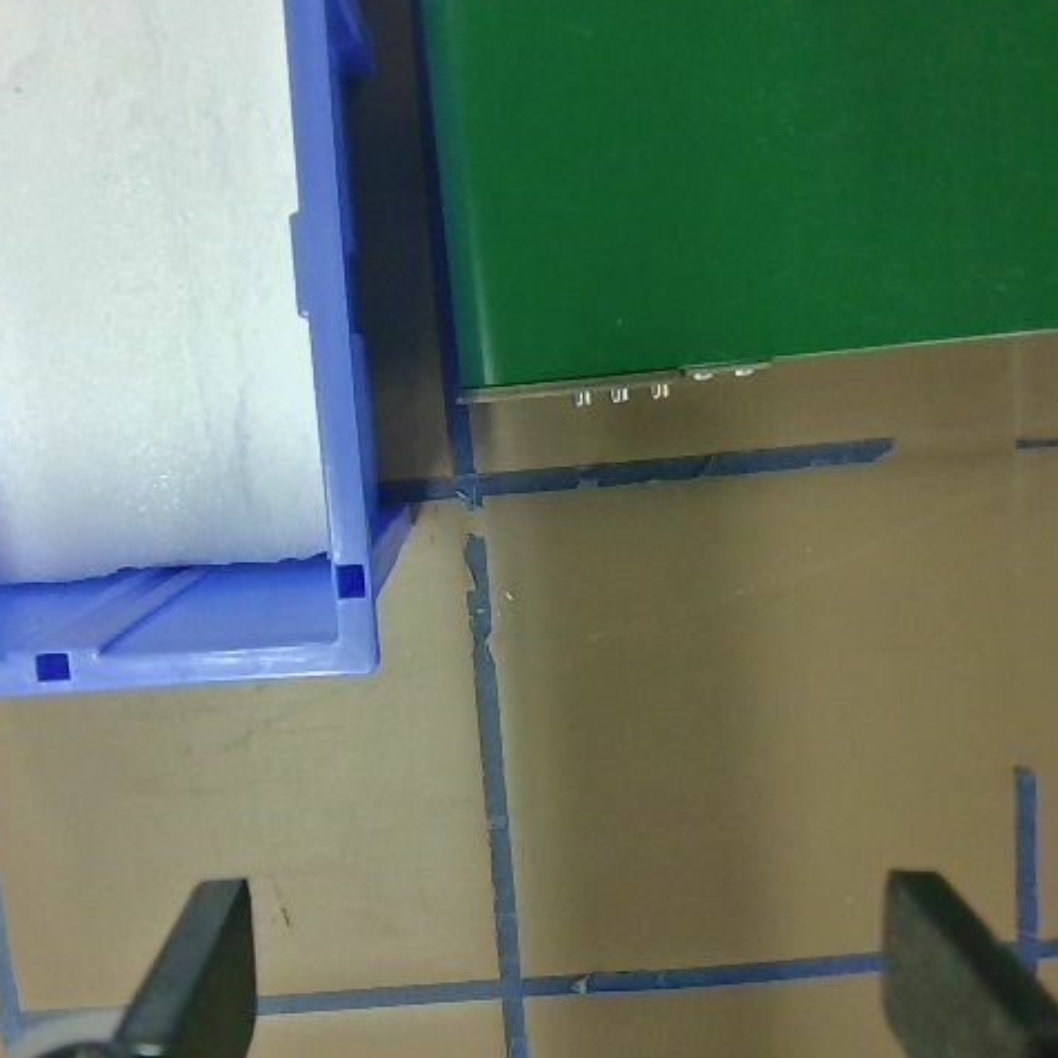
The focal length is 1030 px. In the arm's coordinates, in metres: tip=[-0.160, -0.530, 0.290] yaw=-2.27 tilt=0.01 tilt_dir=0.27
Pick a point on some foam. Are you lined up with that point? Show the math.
Foam: at (101, 147)
Going straight down, the gripper lands at: (519, 589)
Error right in the image ≈ -0.159 m
Error up in the image ≈ 0.183 m
Image right, in the arm's axes = (cos(yaw), sin(yaw)) = (cos(-2.27), sin(-2.27)) = (-0.644, -0.765)
Image up, in the arm's axes = (-sin(yaw), cos(yaw)) = (0.765, -0.644)
Move = error right × image right + error up × image up = -0.159 × (-0.644, -0.765) + 0.183 × (0.765, -0.644) = (0.242, 0.004) m
Goal = tip + move = (-0.160, -0.530) + (0.242, 0.004) = (0.082, -0.526) m
Distance to move = √(0.242² + 0.004²) = 0.242 m
Lined up (within 0.02 m)? 0.242 ≥ 0.02, so no
